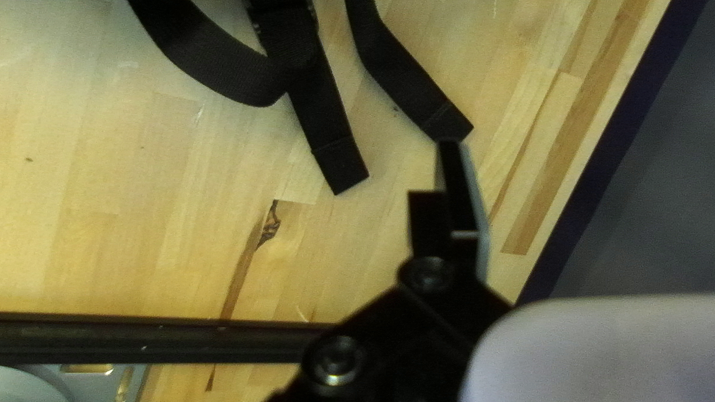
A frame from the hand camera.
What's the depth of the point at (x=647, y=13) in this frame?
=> 16.5 inches
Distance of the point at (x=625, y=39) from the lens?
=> 16.7 inches
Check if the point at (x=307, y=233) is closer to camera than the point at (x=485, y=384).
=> no
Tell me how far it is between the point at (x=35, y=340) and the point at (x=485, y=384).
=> 13.8 inches
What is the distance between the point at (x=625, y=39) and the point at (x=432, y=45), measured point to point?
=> 6.2 inches
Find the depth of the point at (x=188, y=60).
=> 10.6 inches
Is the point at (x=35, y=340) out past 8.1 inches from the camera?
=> yes
